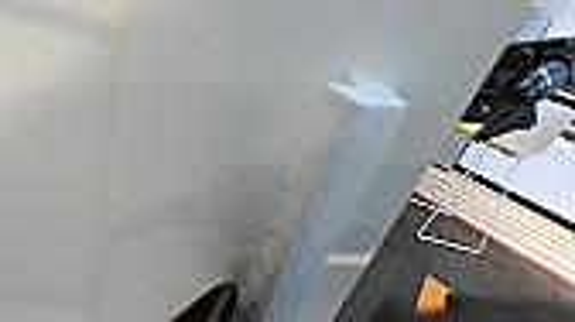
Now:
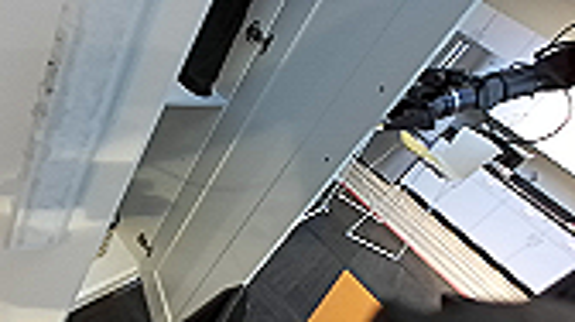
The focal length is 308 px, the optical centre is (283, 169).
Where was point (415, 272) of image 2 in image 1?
[503, 263]
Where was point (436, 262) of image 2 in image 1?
[523, 247]
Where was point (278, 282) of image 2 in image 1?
[361, 303]
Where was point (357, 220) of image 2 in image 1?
[426, 219]
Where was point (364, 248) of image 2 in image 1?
[442, 248]
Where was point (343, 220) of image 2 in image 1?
[410, 222]
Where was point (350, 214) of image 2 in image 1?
[416, 213]
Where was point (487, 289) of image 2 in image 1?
out of view
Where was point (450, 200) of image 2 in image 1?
[522, 176]
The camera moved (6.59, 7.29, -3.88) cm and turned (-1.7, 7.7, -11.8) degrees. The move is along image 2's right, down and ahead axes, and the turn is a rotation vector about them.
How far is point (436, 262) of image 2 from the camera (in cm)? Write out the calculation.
In image 1: (523, 247)
Lens distortion: small
Without the rotation = (523, 247) rotated by (1.7, -7.7, 11.8) degrees = (444, 270)
Shift in x = 444 − 436 = 8 px, too small to triangulate
Estimated depth ≈ 277.1 cm
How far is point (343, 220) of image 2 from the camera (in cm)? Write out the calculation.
In image 1: (410, 222)
Lens distortion: small
Without the rotation = (410, 222) rotated by (1.7, -7.7, 11.8) degrees = (352, 230)
Shift in y = 230 − 220 = 10 px
Pixels from centre = 230 − 169 = 61 px
Depth = (focal length × move down − pixels from centre × move ahead) ÷ shift = (308 × 7.29 − 61 × (-3.88)) ÷ 10 = (2245.32 − (-236.68)) ÷ 10 = 2482 ÷ 10 = 248.2 cm
